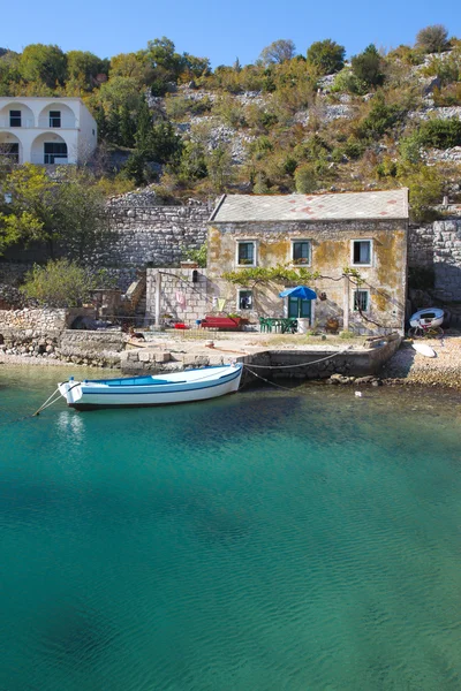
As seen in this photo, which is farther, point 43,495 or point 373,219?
point 373,219

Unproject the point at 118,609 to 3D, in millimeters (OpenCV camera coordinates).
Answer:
(-1341, 3157, 7172)

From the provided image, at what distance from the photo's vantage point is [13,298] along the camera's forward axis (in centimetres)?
2931

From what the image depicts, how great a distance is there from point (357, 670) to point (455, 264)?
25.7 meters

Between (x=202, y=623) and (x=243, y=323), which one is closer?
(x=202, y=623)

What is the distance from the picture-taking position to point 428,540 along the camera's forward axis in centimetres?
891

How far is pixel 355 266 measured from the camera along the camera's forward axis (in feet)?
81.9

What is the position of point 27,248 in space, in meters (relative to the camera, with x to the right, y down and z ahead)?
(-10.36, -4.96, 30.59)

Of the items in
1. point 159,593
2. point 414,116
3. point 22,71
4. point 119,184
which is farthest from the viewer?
point 22,71

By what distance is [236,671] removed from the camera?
612cm

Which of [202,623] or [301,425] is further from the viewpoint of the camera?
[301,425]

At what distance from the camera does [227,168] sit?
42.6 meters

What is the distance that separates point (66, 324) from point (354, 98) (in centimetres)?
4016

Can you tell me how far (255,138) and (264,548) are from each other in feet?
152

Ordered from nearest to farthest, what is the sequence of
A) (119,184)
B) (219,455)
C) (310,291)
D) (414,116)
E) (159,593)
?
(159,593) → (219,455) → (310,291) → (119,184) → (414,116)

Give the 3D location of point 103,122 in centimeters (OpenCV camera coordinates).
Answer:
(-1046, -1831, 4934)

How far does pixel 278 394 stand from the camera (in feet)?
60.3

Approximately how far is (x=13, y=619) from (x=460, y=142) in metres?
43.0

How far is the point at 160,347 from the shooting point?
69.5 ft

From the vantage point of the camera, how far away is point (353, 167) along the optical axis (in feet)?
139

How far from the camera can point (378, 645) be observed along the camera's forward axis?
6.53 m

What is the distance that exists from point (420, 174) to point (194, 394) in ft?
73.7

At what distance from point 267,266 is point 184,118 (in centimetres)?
3645
